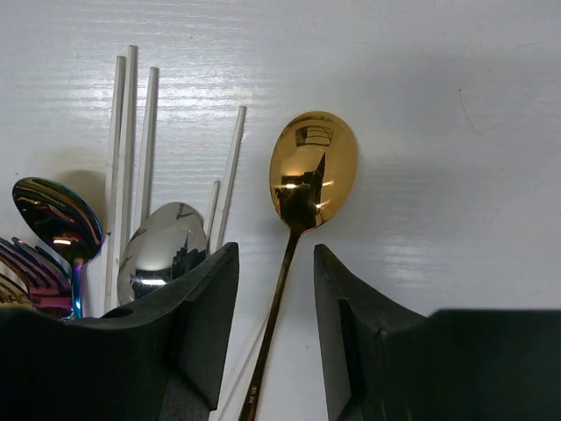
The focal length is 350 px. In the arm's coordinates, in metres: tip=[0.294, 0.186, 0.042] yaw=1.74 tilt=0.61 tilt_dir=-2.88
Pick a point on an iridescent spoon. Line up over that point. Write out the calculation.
Iridescent spoon: pixel (55, 212)
Spot straight below the gripper: (281, 228)
Offset right in the image ≈ -0.104 m
Offset up in the image ≈ 0.013 m
Image right, in the arm's axes = (cos(yaw), sin(yaw)) = (cos(1.74), sin(1.74)) = (-0.168, 0.986)
Image up, in the arm's axes = (-sin(yaw), cos(yaw)) = (-0.986, -0.168)
Move = offset right · image right + offset up · image up = -0.104 · (-0.168, 0.986) + 0.013 · (-0.986, -0.168) = (0.005, -0.105) m
Target = tip + move = (0.294, 0.186) + (0.005, -0.105) = (0.299, 0.081) m
Distance to move = √(0.005² + (-0.105)²) = 0.105 m
Lined up before moving (within 0.02 m)? 0.105 ≥ 0.02, so no
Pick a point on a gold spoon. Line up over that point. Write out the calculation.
Gold spoon: pixel (314, 160)
Spot straight below the gripper: (281, 228)
Offset right in the image ≈ 0.017 m
Offset up in the image ≈ 0.038 m
Image right, in the arm's axes = (cos(yaw), sin(yaw)) = (cos(1.74), sin(1.74)) = (-0.168, 0.986)
Image up, in the arm's axes = (-sin(yaw), cos(yaw)) = (-0.986, -0.168)
Move = offset right · image right + offset up · image up = 0.017 · (-0.168, 0.986) + 0.038 · (-0.986, -0.168) = (-0.040, 0.010) m
Target = tip + move = (0.294, 0.186) + (-0.040, 0.010) = (0.254, 0.196) m
Distance to move = √((-0.040)² + 0.010²) = 0.041 m
Lined up before moving (within 0.02 m)? 0.041 ≥ 0.02, so no
